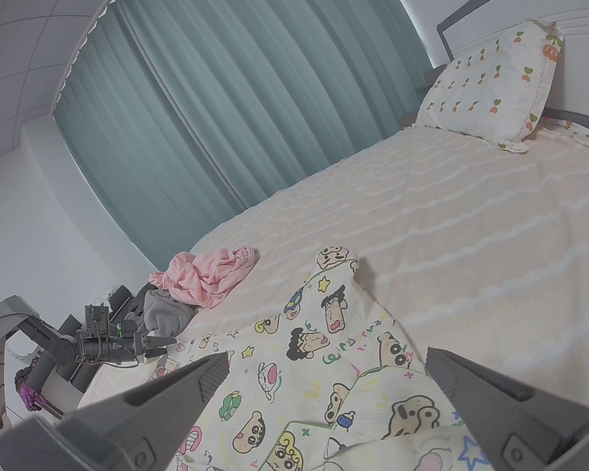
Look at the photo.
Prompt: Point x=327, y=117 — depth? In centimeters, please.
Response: 128.8 centimeters

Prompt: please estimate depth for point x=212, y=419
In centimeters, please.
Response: 22.6 centimeters

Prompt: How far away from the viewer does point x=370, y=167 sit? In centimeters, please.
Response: 70.3 centimeters

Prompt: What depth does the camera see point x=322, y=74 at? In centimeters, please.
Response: 115.3 centimeters

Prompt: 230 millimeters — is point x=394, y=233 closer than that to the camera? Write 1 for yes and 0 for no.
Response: 0

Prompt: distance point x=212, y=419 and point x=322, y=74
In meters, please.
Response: 1.606 meters

